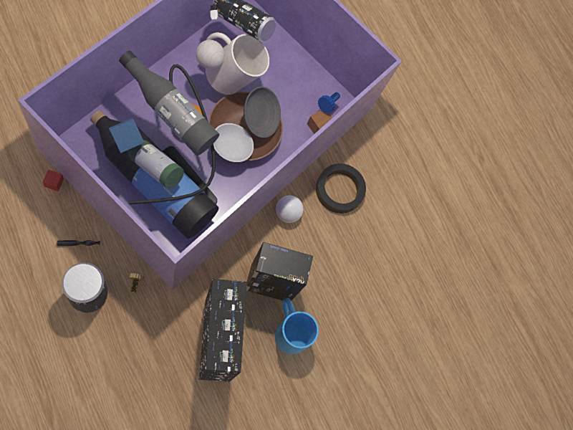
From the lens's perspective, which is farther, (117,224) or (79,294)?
(117,224)

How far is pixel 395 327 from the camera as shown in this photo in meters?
1.468

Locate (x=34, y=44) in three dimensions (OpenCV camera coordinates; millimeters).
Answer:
(-537, -363, 1520)

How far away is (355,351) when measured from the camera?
1.439m

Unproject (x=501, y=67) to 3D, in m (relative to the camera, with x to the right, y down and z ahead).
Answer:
(0.514, -0.352, 1.708)

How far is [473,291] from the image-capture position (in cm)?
152.2

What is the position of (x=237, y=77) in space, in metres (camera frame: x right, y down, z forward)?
(-0.098, -0.277, 1.434)

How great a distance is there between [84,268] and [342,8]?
70.6 cm

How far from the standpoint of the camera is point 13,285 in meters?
1.363

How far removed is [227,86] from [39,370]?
665mm

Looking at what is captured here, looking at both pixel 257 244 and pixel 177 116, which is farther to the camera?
pixel 257 244

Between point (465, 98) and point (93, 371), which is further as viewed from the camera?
point (465, 98)

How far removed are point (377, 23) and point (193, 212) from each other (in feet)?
2.223

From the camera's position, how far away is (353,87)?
5.207 ft

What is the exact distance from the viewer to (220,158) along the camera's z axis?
1.511 m

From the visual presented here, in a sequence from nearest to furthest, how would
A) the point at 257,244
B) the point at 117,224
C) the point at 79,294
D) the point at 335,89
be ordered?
the point at 79,294 → the point at 117,224 → the point at 257,244 → the point at 335,89

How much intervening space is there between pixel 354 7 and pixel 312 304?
2.360 feet

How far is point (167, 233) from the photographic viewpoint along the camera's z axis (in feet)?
4.733

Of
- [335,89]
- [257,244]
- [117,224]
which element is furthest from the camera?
[335,89]

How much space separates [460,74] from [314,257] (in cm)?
58.2

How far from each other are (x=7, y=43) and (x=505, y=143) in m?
1.120

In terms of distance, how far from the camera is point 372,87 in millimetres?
1376

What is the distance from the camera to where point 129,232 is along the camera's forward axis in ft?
4.340
